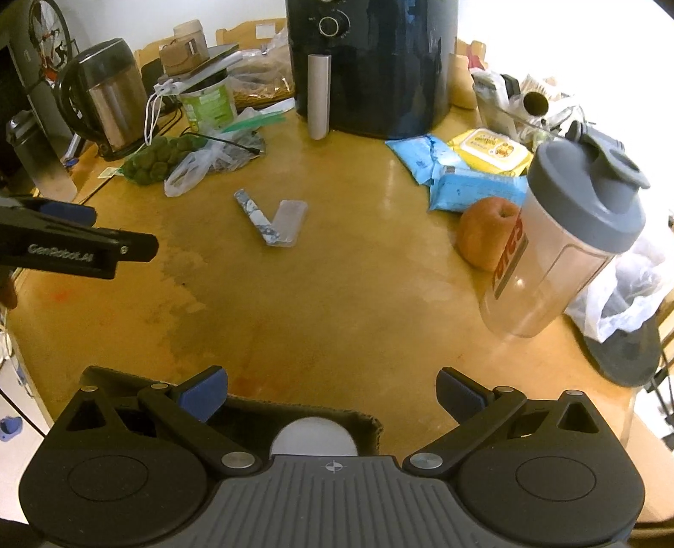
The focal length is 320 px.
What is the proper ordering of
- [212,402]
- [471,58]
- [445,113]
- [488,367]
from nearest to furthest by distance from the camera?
[212,402] → [488,367] → [471,58] → [445,113]

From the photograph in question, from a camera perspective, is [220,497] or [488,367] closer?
[220,497]

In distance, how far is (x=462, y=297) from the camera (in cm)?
30.3

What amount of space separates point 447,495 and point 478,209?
300 millimetres

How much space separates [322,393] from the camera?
256 millimetres

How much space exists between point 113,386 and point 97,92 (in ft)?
1.919

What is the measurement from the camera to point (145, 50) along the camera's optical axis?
37.43 inches

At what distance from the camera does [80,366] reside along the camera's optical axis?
271 mm

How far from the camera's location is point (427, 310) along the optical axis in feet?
0.974

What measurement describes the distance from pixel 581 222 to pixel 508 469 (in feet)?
0.516

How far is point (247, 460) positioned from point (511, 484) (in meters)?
0.050

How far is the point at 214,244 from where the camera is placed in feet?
1.189

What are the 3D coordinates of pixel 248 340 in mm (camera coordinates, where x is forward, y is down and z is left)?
(288, 61, 83)

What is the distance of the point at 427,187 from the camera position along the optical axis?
404 millimetres

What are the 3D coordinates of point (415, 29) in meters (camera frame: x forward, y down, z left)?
(0.329, -0.331, -0.105)

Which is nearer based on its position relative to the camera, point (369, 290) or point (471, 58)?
point (369, 290)

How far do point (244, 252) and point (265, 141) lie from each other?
0.242 m

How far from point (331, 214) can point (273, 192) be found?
90 mm

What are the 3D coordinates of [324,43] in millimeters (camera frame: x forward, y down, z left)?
(368, -326, 16)

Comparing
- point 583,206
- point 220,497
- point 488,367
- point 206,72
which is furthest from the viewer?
point 206,72

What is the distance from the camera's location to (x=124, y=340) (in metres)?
0.292

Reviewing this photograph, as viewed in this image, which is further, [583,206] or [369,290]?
[369,290]

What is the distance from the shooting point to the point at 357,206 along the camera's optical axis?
1.264 ft
